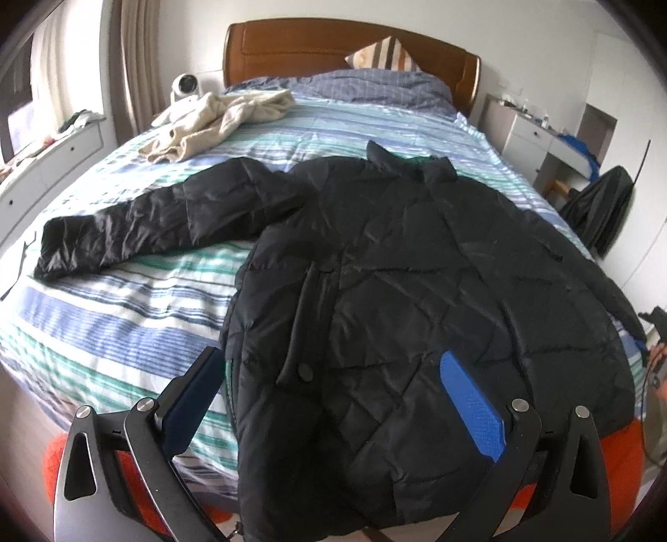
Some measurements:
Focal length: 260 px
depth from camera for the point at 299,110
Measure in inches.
34.4 inches.
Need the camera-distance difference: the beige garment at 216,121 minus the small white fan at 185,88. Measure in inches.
-27.5 inches.
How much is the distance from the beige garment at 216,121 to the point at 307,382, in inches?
28.9 inches.
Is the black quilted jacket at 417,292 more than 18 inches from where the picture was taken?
No.
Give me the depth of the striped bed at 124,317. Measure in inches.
7.8 inches.
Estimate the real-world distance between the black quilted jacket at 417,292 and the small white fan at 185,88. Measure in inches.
82.7 inches.
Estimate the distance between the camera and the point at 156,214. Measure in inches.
11.5 inches.
